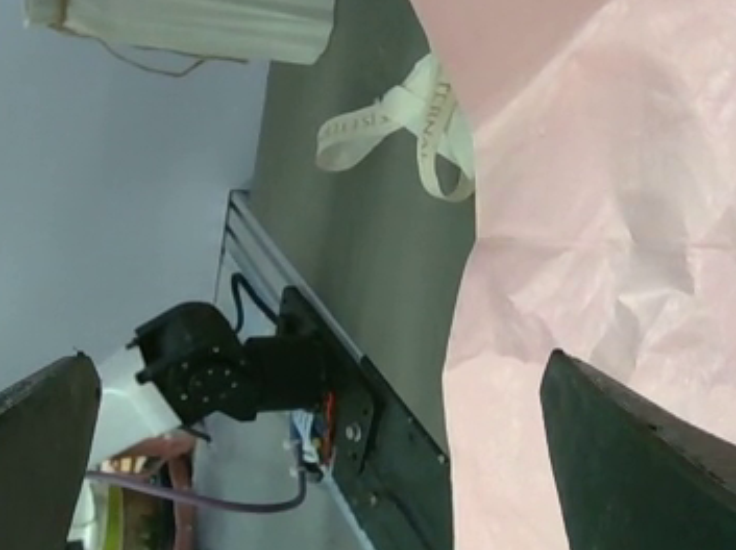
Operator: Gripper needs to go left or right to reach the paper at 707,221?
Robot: Right
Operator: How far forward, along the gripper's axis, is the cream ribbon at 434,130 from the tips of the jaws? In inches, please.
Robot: ~11.4 inches
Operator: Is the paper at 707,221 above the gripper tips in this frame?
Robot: Yes
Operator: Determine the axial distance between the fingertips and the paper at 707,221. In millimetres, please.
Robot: ~149 millimetres
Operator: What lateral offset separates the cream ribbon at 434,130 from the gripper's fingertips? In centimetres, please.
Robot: 6.1 centimetres to the right
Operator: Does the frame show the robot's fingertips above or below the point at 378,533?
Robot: Above
